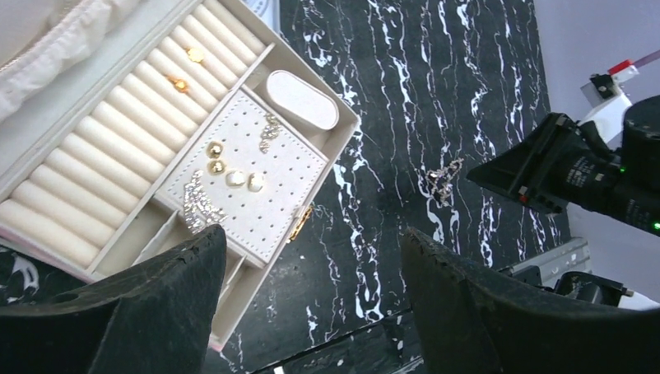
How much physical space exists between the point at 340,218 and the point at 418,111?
0.200 m

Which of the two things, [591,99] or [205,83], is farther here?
[591,99]

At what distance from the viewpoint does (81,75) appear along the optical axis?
21.8cm

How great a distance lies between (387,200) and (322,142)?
16.1cm

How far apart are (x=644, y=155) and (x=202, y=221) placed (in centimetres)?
34.4

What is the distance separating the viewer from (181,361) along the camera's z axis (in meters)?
0.098

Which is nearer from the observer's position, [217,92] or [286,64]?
[217,92]

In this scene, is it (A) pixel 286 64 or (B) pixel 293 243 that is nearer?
(A) pixel 286 64

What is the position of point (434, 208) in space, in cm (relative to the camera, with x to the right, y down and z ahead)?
(14.6, 2.9, 50.0)

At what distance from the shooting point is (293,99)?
0.293 m

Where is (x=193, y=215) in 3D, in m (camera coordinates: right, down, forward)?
(-0.097, 0.020, 0.249)

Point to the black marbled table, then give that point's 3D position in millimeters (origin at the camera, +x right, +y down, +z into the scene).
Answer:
[443,178], at (161, -12, 514)

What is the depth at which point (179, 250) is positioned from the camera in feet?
0.355

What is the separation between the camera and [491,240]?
0.565 metres

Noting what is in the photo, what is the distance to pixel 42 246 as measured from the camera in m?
0.203

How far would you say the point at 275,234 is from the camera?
27.9cm

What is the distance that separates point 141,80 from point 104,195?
0.281ft

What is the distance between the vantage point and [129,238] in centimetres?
23.1
